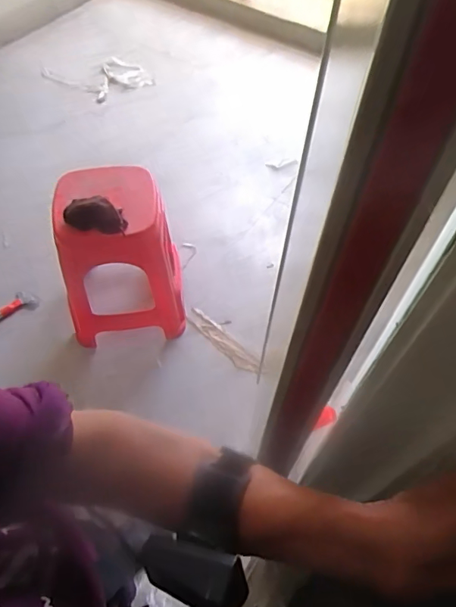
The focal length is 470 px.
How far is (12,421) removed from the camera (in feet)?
1.025

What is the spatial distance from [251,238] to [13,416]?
1467 millimetres

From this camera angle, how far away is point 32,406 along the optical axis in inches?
12.59

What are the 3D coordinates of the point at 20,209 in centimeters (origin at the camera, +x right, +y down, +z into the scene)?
(-82.5, -37.5, 188.3)

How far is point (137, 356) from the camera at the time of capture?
1.517 metres

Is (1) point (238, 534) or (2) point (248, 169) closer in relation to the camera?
(1) point (238, 534)

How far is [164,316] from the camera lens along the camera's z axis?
1415 mm

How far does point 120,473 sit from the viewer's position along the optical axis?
34.2 centimetres

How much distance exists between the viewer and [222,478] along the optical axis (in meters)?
0.324

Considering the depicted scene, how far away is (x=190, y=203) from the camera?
1800 mm

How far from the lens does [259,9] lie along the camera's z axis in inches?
91.85

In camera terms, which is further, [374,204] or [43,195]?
[43,195]

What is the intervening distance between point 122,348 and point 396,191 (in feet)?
4.504

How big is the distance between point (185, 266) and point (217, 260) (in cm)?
11.8

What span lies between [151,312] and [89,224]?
0.350 metres

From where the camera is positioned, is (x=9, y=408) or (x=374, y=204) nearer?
(x=374, y=204)

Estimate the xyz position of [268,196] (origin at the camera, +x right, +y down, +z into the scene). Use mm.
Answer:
(159, -420, 1856)

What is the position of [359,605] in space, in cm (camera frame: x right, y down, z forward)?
(25.8, 59.4, 92.8)

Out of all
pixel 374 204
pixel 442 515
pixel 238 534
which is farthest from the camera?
pixel 238 534

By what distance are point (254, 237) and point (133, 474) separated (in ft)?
4.745

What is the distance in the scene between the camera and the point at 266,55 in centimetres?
231.4

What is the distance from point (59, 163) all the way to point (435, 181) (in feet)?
6.414

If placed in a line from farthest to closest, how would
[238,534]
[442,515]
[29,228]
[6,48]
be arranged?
[6,48] → [29,228] → [238,534] → [442,515]
